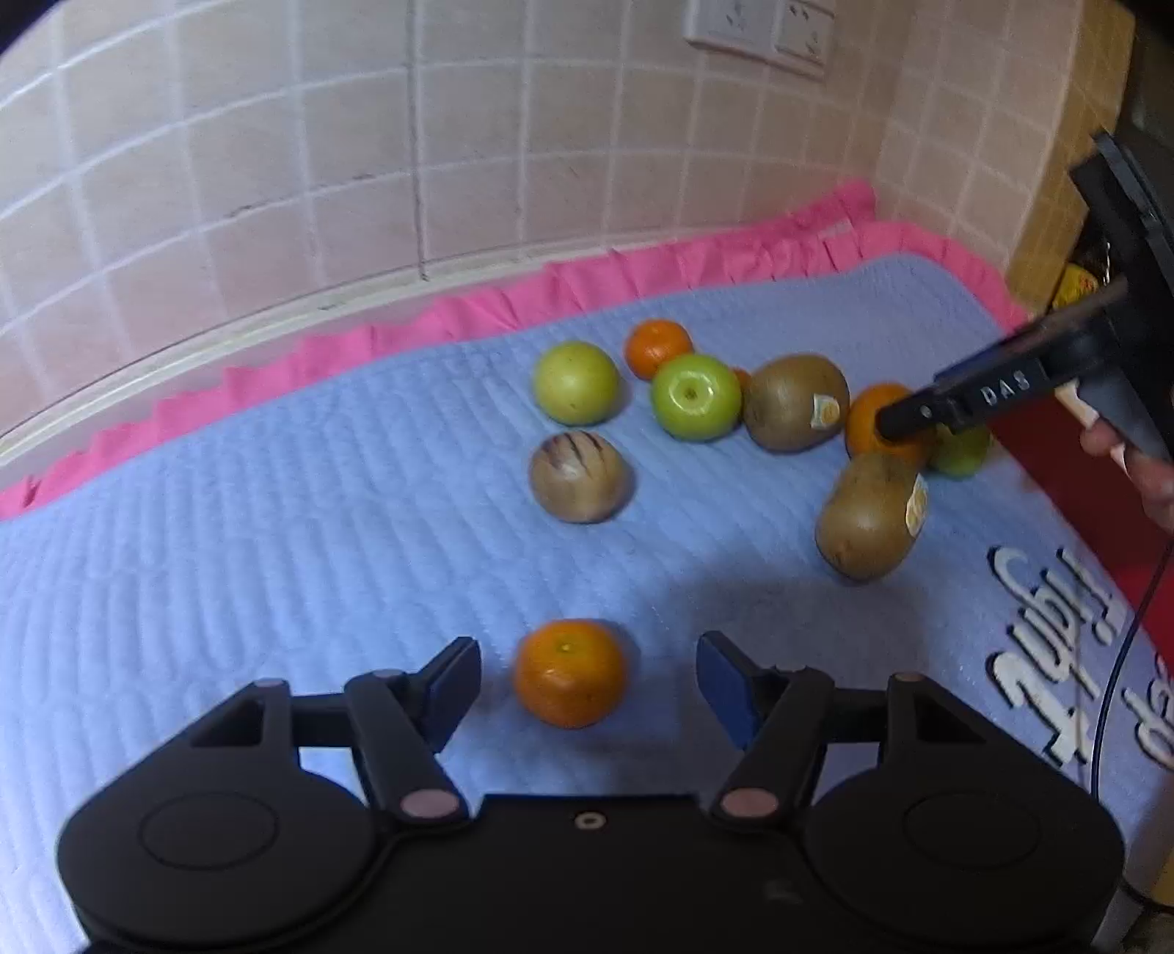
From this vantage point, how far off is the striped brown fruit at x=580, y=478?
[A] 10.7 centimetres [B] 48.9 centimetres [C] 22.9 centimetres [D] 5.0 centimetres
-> [C] 22.9 centimetres
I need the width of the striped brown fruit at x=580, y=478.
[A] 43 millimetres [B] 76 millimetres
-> [A] 43 millimetres
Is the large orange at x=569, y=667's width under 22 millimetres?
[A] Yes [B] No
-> [B] No
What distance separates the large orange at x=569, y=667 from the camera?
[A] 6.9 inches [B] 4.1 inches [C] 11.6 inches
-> [A] 6.9 inches
